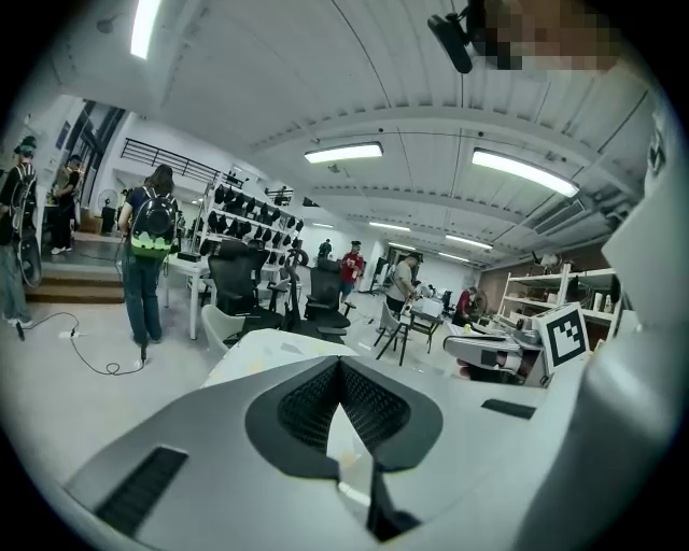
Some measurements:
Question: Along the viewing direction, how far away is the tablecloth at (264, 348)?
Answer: 0.66 meters

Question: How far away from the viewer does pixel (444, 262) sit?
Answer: 5.59 meters

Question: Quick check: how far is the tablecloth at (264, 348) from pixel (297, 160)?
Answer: 3.48 meters

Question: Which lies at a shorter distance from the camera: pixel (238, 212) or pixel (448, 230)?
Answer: pixel (238, 212)

